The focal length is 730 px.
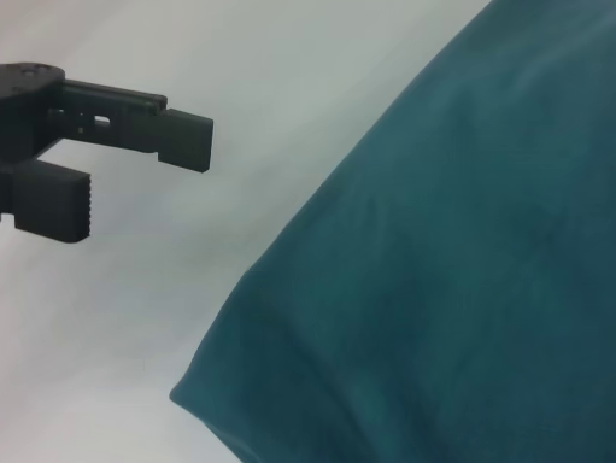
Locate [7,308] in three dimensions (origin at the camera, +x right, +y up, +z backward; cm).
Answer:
(-15.5, -4.0, -38.6)

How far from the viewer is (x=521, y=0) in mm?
352

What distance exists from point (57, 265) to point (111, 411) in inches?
4.45

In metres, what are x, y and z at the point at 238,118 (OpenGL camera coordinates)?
(-0.038, 0.062, -0.406)

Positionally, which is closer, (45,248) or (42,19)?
(45,248)

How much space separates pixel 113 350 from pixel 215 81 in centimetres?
18.4

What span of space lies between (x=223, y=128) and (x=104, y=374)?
5.96 inches

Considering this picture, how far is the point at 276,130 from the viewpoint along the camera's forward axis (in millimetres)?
384

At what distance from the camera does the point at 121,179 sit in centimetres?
41.9

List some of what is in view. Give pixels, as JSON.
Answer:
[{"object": "shirt", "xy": [496, 275]}]

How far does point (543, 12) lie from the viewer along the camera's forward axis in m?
0.340

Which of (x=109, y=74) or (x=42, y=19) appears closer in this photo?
(x=109, y=74)

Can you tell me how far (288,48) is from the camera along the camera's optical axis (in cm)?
43.0

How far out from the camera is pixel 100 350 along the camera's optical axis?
1.097 feet

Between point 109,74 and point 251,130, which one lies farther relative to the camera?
point 109,74

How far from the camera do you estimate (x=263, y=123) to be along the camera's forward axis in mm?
393

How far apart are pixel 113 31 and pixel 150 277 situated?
0.265 m

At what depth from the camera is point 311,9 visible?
1.466 feet
